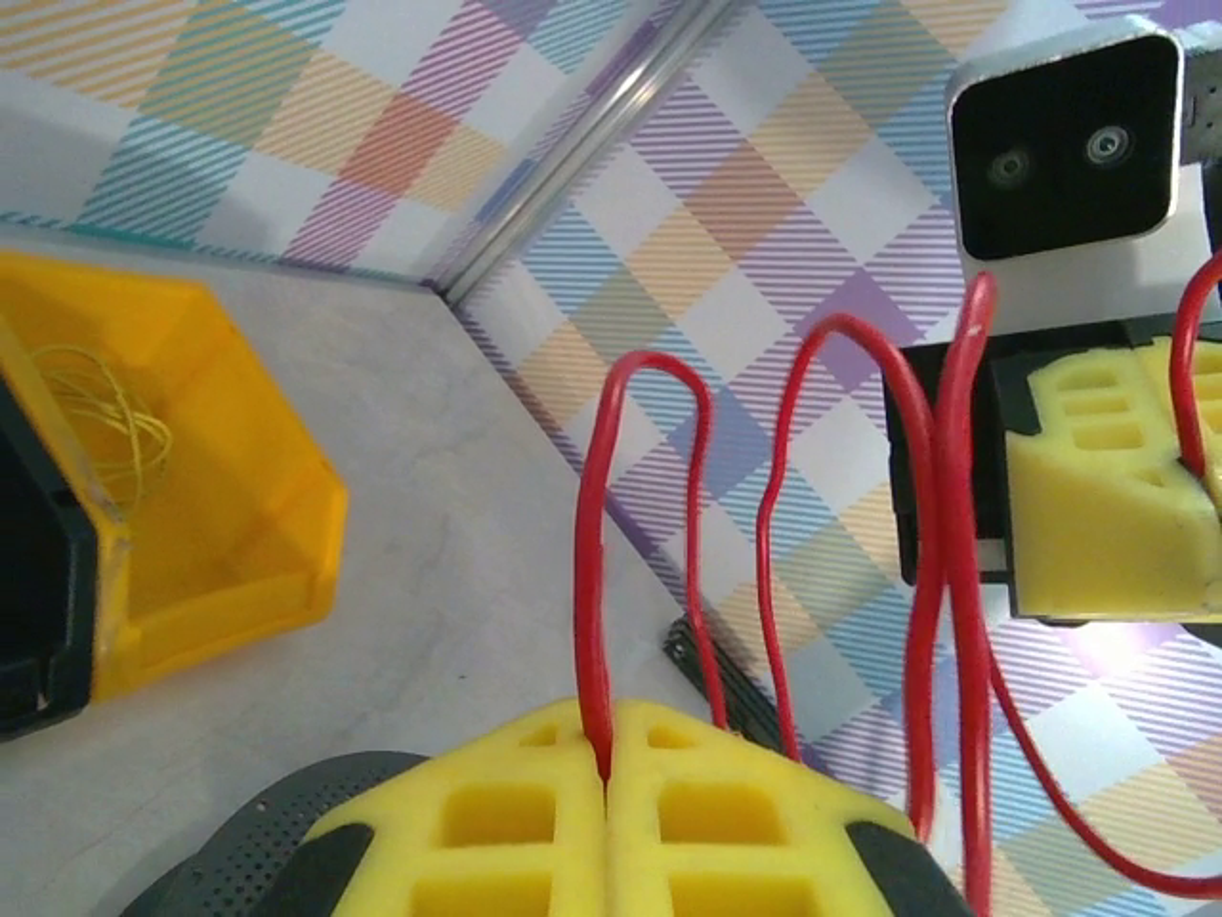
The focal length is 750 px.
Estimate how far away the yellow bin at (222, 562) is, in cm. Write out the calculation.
True span: about 18.2 cm
Edge pixels: (130, 273), (232, 647)
Apparent span = sqrt((232 - 130)^2 + (647 - 273)^2) = 388 px
Distance = focal length * true span / apparent span = 750 * 18.2 / 388 = 35.2 cm
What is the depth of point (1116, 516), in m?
0.117
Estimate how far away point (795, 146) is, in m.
0.737
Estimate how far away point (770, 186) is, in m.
0.751
